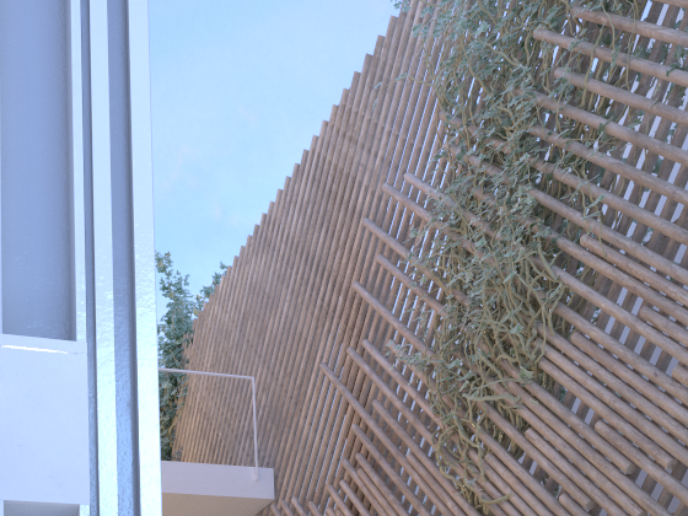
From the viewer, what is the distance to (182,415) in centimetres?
694

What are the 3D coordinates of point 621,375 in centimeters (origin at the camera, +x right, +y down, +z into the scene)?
(76, 30, 293)

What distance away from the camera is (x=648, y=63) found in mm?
3178

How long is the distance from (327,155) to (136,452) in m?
4.33

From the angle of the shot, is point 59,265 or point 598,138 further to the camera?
point 598,138

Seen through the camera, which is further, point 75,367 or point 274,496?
point 274,496

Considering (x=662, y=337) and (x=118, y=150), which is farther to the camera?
(x=662, y=337)

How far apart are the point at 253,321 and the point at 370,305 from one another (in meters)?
1.45

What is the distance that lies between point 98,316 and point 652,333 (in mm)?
2087

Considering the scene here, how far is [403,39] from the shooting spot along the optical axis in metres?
4.78

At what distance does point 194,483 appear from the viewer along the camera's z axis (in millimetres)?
5076

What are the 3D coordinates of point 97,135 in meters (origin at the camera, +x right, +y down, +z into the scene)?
(-0.25, -0.11, 1.16)

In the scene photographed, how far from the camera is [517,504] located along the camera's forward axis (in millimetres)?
3205

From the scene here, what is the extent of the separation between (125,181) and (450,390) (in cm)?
255

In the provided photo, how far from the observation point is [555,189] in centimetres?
355

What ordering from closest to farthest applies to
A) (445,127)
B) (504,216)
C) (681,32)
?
(681,32), (504,216), (445,127)

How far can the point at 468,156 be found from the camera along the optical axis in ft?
13.0

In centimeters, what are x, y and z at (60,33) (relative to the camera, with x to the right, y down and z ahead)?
(-31, -22, 129)

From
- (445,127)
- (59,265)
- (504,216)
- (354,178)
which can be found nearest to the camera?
(59,265)

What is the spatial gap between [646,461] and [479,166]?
1.41 metres

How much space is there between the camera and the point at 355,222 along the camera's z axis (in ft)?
16.1

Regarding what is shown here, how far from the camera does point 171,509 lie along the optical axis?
5234mm

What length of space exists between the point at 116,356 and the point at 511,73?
2.93 m
